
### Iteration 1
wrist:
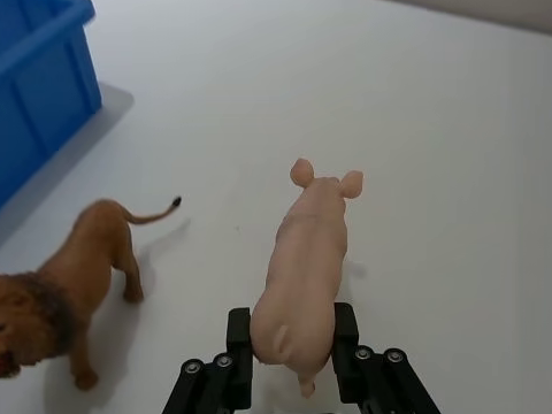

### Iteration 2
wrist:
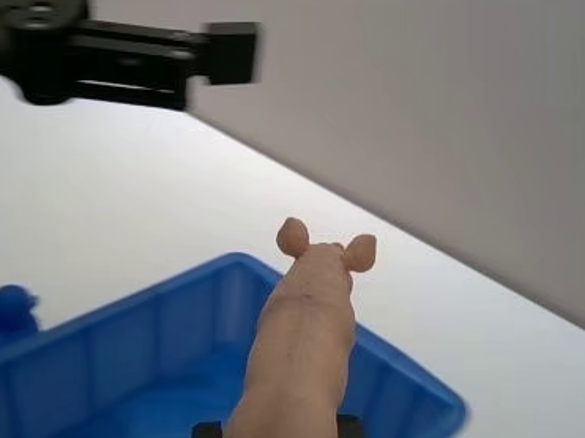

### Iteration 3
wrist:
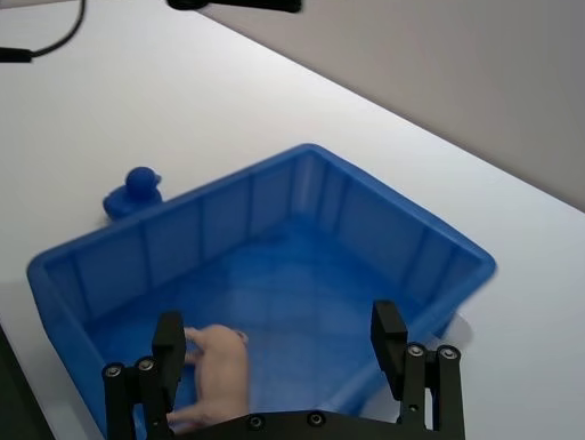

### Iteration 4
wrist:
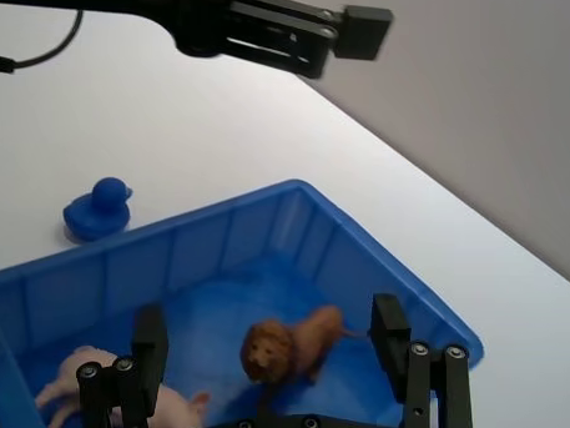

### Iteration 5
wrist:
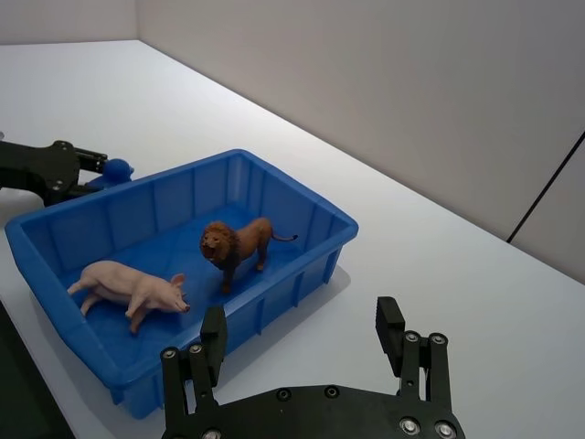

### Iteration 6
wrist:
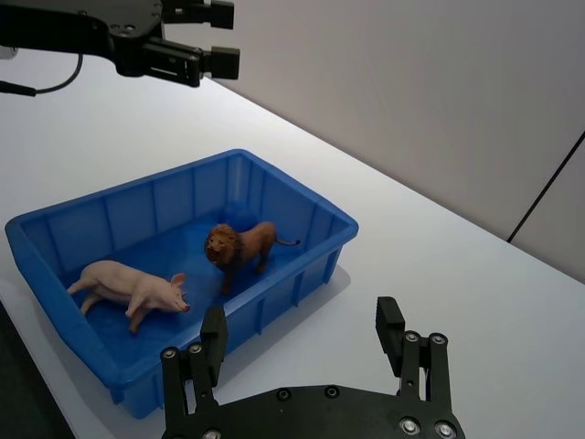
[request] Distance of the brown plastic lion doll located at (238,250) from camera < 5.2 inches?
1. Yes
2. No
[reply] 2
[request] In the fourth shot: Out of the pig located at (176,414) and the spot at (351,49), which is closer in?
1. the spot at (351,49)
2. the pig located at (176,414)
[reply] 1
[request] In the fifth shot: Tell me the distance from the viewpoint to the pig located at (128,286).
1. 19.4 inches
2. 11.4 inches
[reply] 2
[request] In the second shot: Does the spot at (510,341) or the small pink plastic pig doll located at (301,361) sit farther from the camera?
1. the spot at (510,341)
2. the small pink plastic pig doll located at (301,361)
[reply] 1
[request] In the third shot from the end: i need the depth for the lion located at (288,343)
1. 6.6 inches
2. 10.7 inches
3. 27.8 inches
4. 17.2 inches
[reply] 2
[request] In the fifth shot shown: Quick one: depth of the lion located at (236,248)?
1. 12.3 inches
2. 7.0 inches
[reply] 1
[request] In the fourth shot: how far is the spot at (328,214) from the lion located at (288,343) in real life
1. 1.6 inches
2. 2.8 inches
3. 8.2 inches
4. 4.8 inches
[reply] 4
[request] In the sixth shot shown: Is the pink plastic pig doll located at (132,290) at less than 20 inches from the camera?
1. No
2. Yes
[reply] 2
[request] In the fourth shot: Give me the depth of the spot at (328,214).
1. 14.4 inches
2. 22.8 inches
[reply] 1
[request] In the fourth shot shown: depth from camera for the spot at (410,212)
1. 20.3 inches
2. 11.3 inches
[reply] 1
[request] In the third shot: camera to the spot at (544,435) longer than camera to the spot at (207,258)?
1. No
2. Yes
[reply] 1
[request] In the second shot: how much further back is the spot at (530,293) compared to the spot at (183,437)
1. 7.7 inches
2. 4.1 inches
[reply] 1
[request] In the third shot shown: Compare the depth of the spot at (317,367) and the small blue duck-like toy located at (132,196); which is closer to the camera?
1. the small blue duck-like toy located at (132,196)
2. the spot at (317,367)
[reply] 2
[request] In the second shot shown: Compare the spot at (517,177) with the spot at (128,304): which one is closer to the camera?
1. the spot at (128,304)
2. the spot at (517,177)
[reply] 1
